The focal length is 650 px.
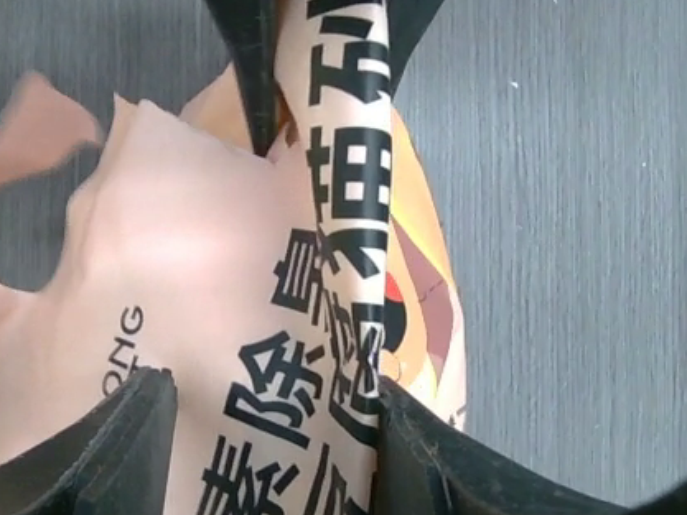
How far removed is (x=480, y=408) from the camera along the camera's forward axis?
1.010 ft

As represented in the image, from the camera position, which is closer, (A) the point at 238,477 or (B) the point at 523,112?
(A) the point at 238,477

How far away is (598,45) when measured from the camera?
0.346 metres

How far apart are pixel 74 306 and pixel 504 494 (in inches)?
5.00

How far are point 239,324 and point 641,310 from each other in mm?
254

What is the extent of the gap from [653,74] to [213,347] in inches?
11.76

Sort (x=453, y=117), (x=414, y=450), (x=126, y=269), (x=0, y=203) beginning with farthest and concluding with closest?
(x=453, y=117) → (x=0, y=203) → (x=126, y=269) → (x=414, y=450)

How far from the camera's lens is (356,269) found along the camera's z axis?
0.119 meters

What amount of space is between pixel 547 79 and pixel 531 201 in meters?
0.062

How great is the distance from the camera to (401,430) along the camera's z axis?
0.105 metres

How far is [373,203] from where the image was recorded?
0.400 feet

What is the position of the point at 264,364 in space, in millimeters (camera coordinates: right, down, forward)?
(-18, 24, 143)

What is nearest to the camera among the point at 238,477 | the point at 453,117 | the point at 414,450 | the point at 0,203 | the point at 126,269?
the point at 414,450

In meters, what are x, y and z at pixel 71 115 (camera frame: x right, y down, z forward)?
(-0.119, -0.062, 0.278)

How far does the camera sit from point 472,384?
0.308 m

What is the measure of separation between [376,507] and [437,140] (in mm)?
225

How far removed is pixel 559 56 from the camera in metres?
0.340

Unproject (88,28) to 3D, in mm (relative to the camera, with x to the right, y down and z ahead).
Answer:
(-113, -101, 284)

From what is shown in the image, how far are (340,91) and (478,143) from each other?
208mm

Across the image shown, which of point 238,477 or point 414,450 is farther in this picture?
point 238,477

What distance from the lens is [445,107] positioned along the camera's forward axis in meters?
0.322

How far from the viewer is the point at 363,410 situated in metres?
0.120

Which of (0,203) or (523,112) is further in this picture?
(523,112)
